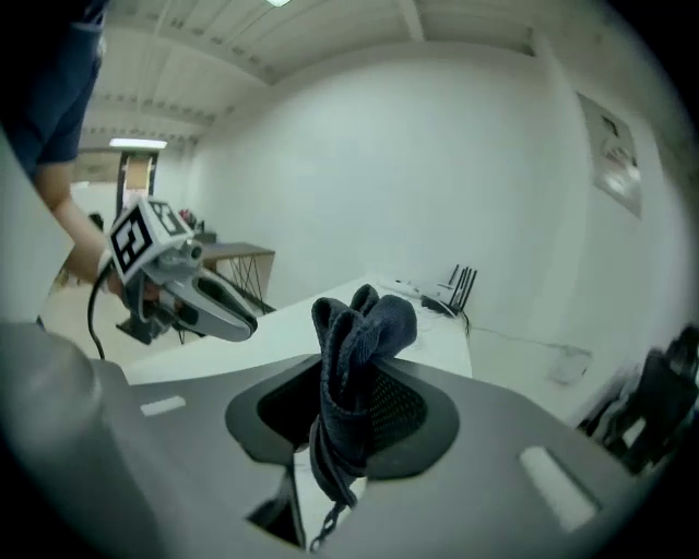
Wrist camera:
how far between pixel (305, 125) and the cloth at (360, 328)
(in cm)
173.2 cm
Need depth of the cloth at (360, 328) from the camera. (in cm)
9.3 cm
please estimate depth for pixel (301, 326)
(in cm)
46.2 cm
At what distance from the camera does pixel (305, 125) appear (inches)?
44.4 in
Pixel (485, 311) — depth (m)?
0.782 m
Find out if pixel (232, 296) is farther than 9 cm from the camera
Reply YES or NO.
YES
